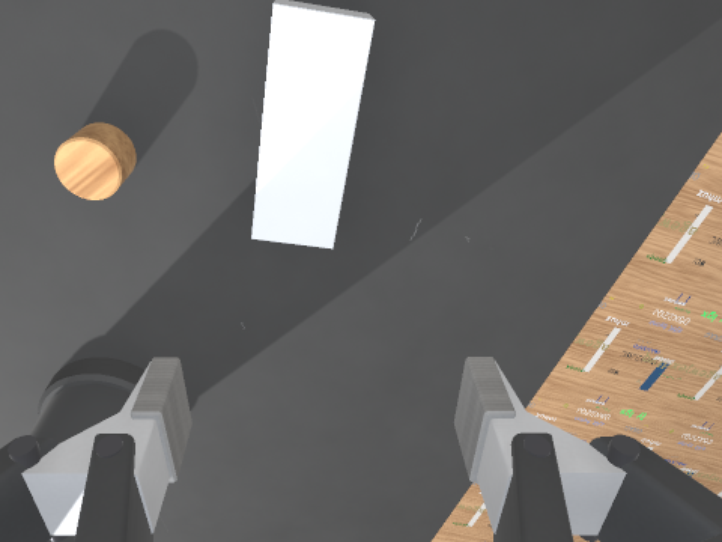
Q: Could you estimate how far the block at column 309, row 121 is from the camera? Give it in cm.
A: 25.9
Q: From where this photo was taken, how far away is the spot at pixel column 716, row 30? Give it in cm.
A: 28.5
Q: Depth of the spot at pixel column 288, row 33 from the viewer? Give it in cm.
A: 23.8
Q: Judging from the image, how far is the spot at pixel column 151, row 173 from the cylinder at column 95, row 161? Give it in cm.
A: 3.8
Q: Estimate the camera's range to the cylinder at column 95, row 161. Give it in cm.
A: 26.0
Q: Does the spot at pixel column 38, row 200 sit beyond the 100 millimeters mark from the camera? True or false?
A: True
